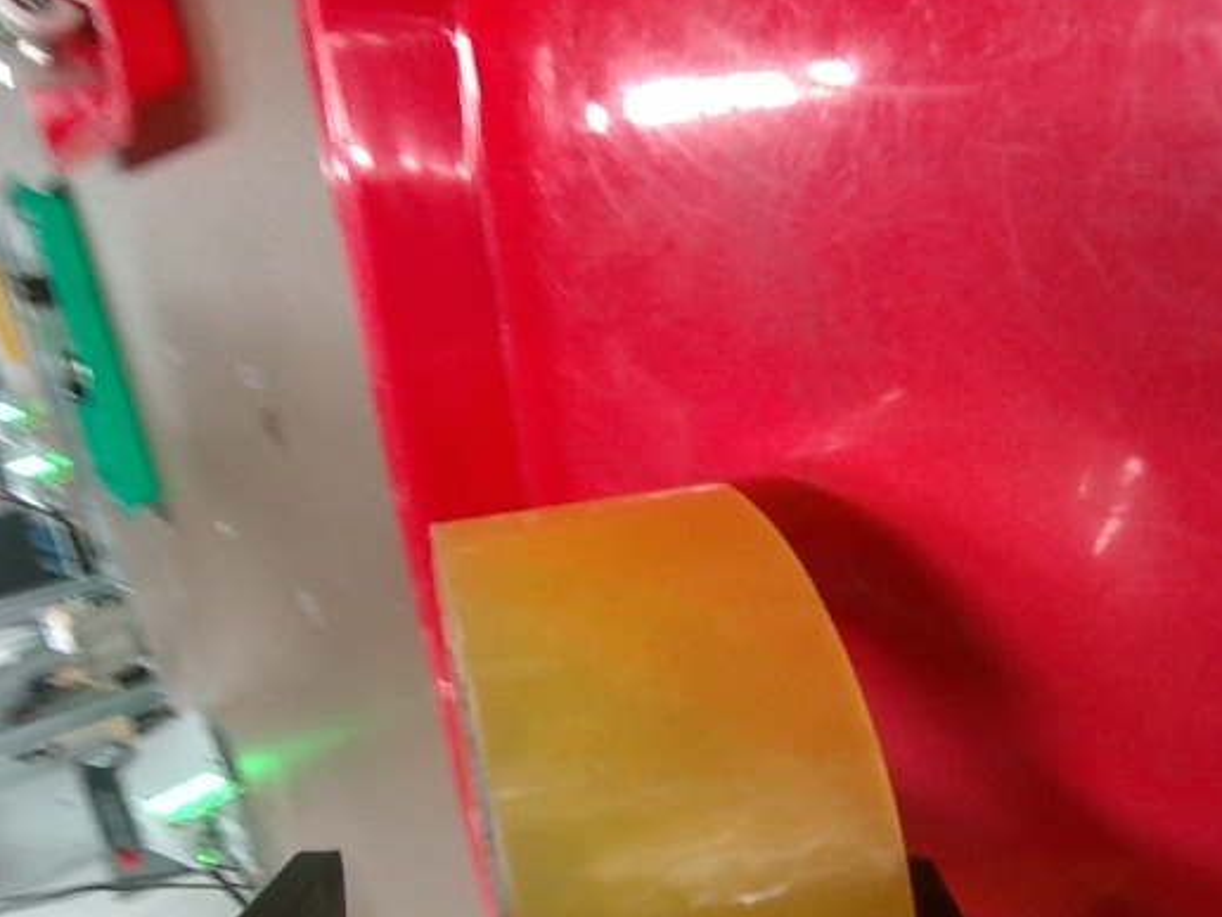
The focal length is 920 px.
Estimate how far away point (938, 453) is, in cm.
13.5
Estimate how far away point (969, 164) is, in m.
0.118
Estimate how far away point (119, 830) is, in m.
1.055
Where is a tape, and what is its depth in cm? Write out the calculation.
Position in the image: (692, 825)
Opposite edges: (492, 846), (883, 771)
Apparent size = √((883 − 492)² + (846 − 771)²) = 398 px
Real size ≈ 4.8 cm
Depth = focal length × real size / apparent size = 920 × 4.8 / 398 = 11.1 cm
